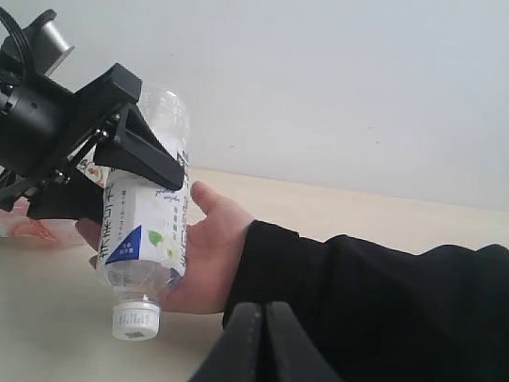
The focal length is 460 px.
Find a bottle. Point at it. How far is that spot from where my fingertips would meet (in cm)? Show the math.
Where the fingertips would meet: at (266, 336), depth ≈ 12.0 cm
Bottle: at (141, 262), depth ≈ 27.6 cm
Forward = object depth - fingertip depth = 27.6 - 12.0 = 15.6 cm
Right of the fingertips ≈ -7.2 cm
Down from the fingertips ≈ 0.0 cm
Distance = √(forward² + right² + down²) = √(15.6² + (-7.2)² + 0.0²) = 17.2 cm
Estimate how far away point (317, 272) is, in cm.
31.6
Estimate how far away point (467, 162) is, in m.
0.66
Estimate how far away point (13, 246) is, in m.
0.48
